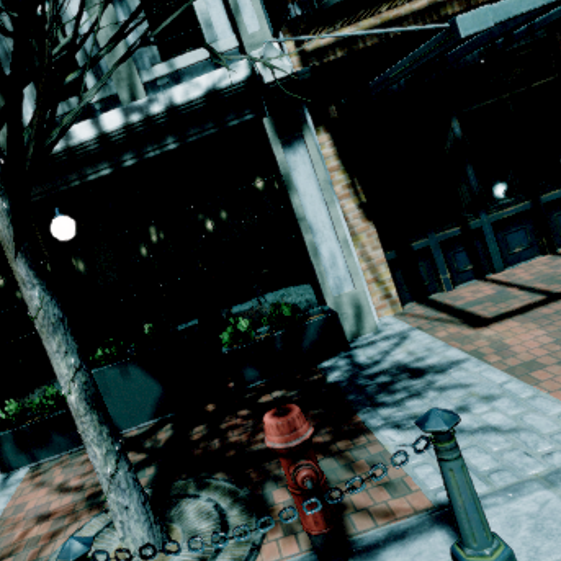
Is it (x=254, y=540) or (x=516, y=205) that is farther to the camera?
(x=516, y=205)

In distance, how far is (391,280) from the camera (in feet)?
24.4

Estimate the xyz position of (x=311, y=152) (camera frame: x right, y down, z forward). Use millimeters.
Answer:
(319, -1577, 6588)

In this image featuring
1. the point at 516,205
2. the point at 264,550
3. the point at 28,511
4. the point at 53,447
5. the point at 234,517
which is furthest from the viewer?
the point at 516,205

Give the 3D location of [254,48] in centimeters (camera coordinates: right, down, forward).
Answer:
(-36, -280, 630)

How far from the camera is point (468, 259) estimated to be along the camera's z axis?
781cm

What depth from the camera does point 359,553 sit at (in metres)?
3.28

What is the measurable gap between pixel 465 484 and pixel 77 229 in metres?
5.35

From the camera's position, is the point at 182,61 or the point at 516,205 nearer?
the point at 182,61

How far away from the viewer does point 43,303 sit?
3335mm

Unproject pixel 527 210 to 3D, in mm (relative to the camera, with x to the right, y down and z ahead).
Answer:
(3231, -967, 7828)

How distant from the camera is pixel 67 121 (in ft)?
9.37

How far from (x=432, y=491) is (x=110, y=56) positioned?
5700mm

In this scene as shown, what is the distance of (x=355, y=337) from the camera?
700 cm

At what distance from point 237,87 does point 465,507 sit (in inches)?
199

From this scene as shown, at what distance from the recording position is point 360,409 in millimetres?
5057

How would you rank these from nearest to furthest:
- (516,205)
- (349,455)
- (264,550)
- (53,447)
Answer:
(264,550), (349,455), (53,447), (516,205)

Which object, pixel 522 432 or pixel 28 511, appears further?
pixel 28 511

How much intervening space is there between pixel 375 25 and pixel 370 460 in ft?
17.8

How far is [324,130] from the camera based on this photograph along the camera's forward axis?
7.02 m

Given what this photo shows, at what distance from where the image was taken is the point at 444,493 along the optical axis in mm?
3622

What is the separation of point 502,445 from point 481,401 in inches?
26.7

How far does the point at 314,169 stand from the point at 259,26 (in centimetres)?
183
